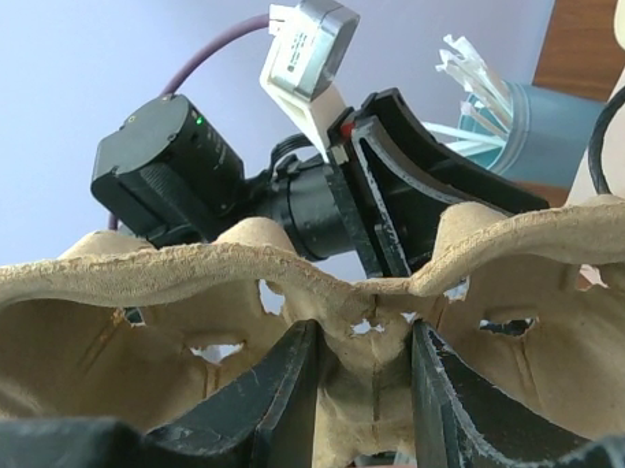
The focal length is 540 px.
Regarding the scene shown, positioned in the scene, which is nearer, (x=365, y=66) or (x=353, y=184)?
(x=353, y=184)

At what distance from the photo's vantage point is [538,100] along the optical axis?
0.54 metres

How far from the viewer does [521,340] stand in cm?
17.0

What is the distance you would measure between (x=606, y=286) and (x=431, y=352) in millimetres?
87

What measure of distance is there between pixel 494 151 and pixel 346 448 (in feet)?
1.70

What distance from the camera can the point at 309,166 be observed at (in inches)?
12.67

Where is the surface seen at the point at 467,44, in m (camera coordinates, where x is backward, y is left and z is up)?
(-0.536, -0.155, 0.190)

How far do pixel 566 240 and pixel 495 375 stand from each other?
2.30 inches

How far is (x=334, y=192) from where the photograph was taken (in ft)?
0.94

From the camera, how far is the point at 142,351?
0.16 metres

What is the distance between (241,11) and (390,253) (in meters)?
0.49

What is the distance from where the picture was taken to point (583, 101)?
1.873 ft

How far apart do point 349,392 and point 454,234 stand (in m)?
0.05

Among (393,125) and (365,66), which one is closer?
(393,125)

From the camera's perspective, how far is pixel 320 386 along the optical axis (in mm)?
147

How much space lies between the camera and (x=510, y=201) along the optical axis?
0.31m

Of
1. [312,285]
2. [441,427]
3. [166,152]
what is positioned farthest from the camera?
[166,152]

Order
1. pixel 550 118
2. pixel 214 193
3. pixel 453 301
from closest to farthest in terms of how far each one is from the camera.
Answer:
pixel 453 301 < pixel 214 193 < pixel 550 118

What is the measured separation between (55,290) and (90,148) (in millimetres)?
618

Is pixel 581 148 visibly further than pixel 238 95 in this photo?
No

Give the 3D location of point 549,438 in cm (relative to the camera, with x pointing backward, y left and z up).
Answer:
(-6.7, -3.2, -2.7)

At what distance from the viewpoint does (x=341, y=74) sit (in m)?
0.72

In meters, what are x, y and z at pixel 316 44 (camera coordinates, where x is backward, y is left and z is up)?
(-0.267, -0.003, 0.091)
